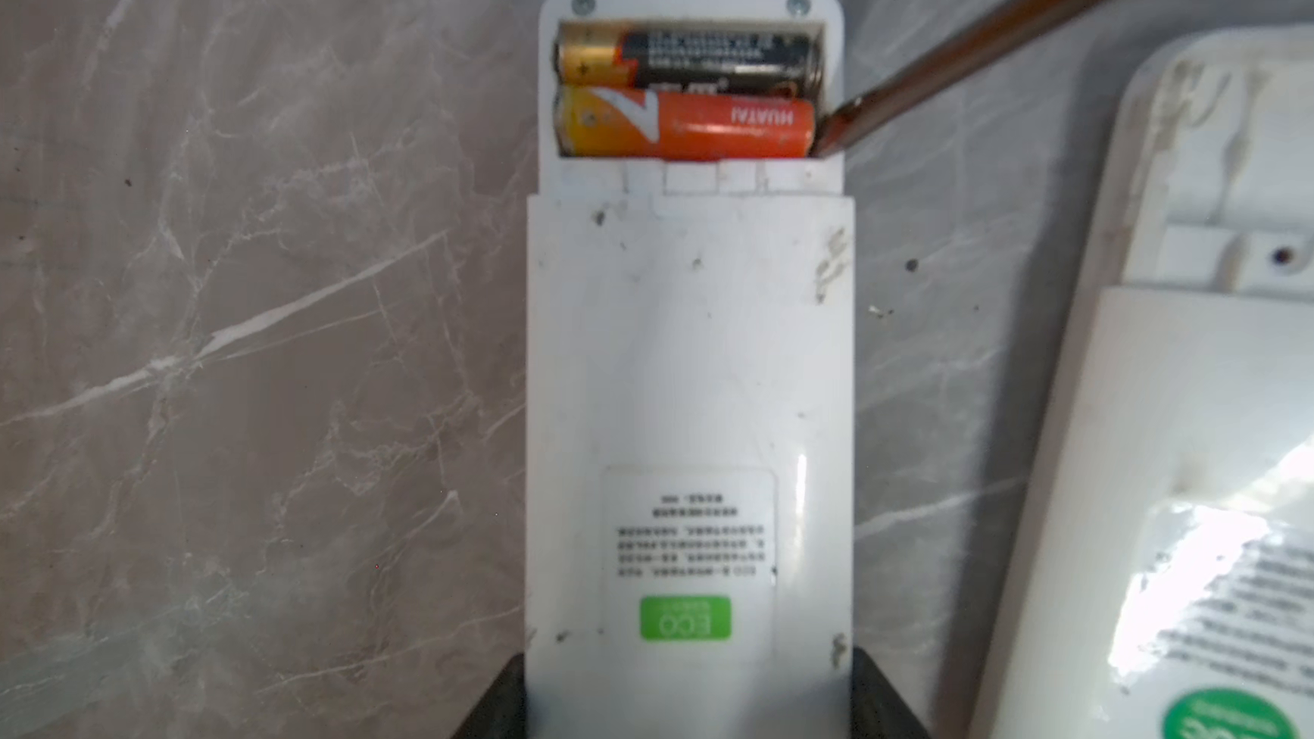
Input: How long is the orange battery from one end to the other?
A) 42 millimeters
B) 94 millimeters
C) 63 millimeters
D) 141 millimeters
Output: A
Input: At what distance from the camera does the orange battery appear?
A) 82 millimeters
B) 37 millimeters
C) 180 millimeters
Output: A
